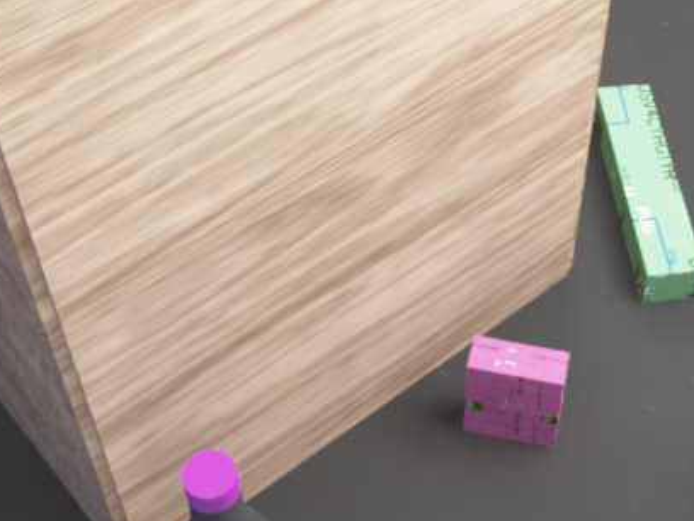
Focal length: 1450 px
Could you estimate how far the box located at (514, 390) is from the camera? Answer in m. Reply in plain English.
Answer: The camera is 1.006 m from the box located at (514, 390).
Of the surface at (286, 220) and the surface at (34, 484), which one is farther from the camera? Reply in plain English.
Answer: The surface at (34, 484) is further away.
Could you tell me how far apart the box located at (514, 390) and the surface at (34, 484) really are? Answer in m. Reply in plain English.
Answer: My estimate is 0.349 m.
